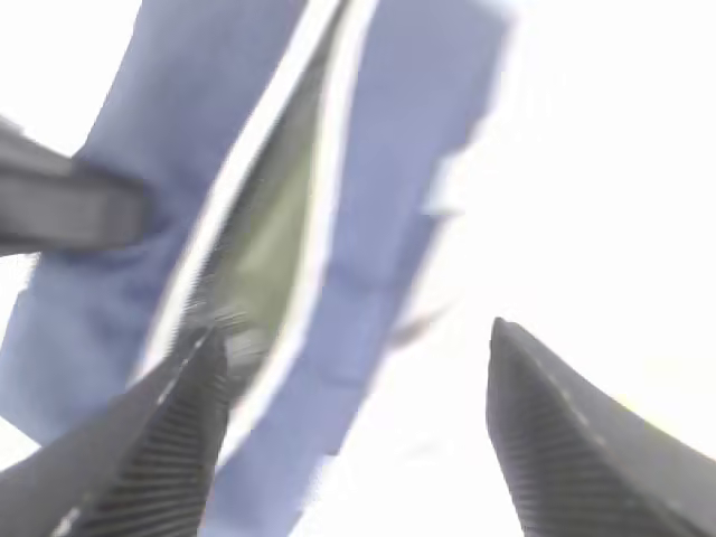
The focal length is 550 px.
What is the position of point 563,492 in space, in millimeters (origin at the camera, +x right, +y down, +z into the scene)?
(30, 36, 82)

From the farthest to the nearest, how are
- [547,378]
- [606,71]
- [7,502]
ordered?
1. [606,71]
2. [547,378]
3. [7,502]

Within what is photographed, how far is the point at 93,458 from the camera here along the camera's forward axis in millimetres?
72

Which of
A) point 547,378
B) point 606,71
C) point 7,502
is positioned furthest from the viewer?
point 606,71

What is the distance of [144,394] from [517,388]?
64 millimetres

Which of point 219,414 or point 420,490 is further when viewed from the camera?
point 420,490

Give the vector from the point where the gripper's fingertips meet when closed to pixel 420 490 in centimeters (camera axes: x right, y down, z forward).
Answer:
(3.1, 9.9, 16.1)

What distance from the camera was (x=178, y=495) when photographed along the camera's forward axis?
0.091m

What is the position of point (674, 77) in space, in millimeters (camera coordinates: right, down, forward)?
(127, -69, 225)

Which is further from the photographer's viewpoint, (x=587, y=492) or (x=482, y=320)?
(x=482, y=320)

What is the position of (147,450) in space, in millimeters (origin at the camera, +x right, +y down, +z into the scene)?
(-30, 29, 78)

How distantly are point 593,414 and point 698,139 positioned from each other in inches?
7.04

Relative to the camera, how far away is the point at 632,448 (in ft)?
0.241

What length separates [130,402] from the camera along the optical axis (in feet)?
0.284

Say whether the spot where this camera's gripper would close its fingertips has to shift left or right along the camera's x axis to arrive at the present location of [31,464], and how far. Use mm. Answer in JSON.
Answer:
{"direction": "left", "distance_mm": 41}

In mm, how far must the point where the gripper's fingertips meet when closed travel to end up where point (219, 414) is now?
30

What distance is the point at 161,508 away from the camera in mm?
83

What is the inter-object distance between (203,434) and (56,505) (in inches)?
1.66

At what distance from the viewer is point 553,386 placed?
90mm

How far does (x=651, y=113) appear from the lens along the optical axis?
0.229 meters

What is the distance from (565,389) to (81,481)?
2.78 inches

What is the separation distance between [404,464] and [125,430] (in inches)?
9.28

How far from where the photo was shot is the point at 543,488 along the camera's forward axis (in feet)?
0.298

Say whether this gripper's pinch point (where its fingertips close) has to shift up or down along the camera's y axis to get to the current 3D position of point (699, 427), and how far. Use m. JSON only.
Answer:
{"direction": "down", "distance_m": 0.042}

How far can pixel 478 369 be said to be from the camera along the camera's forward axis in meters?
0.267

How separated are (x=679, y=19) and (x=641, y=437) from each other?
0.696 feet
